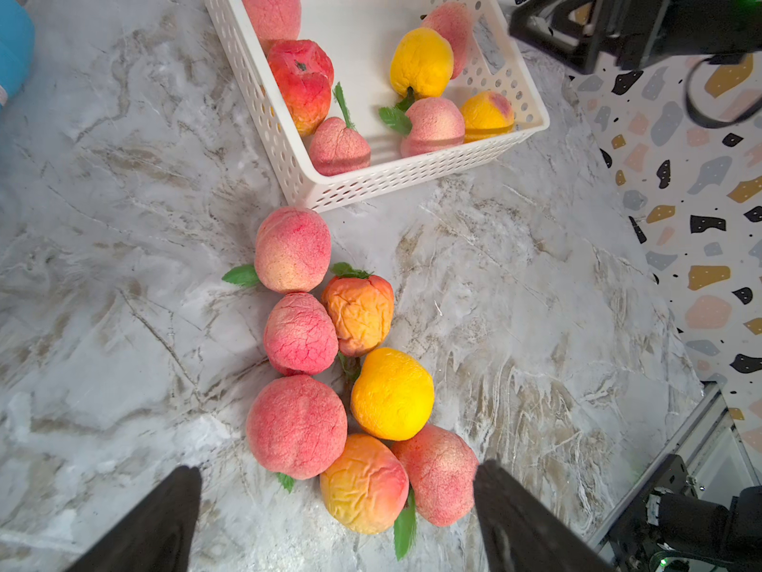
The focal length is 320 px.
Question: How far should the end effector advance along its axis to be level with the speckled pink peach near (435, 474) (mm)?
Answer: 99 millimeters

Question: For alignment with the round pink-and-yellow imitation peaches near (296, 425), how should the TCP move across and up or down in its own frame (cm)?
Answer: 2.8 centimeters to the left and 8.1 centimeters down

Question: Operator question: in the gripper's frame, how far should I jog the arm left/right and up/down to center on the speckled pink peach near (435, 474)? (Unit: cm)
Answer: 7.4 centimeters to the right and 13.5 centimeters down

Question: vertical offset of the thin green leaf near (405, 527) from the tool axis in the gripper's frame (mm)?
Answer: 178 millimeters down

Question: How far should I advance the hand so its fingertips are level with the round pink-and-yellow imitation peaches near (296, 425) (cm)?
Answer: 9.4 centimeters

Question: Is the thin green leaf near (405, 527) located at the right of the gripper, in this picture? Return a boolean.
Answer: true

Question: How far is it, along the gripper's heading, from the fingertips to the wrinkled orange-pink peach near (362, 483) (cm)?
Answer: 8.7 centimeters

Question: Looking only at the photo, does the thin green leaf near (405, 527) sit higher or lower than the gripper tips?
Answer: lower

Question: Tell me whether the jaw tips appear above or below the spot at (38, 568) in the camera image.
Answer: above

